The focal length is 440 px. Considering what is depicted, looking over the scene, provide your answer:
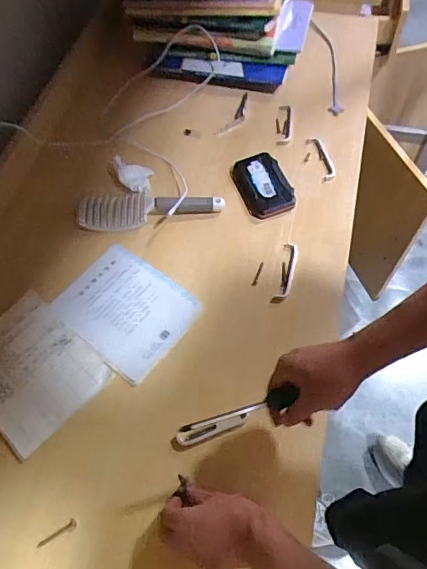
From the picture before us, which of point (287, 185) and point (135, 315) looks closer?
point (135, 315)

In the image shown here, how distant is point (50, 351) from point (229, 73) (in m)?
0.617

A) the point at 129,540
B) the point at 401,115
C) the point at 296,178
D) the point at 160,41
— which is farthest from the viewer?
the point at 401,115

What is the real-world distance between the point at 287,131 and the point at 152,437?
1.913ft

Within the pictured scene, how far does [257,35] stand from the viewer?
82.6 cm

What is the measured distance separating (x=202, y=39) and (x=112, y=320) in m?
0.582

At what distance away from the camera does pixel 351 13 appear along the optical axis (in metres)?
1.018

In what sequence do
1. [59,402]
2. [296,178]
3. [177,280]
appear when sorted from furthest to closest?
[296,178] → [177,280] → [59,402]

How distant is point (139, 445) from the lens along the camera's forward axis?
57.1cm

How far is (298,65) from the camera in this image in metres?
0.876

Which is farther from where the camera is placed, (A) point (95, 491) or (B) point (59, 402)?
(B) point (59, 402)

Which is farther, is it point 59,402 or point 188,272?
point 188,272

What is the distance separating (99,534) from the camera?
0.522 m

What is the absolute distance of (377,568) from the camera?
0.310m

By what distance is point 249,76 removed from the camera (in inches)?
33.86

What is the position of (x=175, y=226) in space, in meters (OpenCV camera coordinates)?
(-0.063, -0.095, 0.724)

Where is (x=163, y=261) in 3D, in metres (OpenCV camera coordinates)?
(-0.078, -0.037, 0.693)

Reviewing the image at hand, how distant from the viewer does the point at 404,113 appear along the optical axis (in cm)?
132.8

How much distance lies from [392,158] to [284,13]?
15.09 inches

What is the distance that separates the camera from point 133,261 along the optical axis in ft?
2.296

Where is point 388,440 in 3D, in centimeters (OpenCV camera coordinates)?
(46.6, 41.6, 117.9)

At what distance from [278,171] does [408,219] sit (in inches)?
20.00

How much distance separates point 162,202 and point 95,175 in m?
0.165
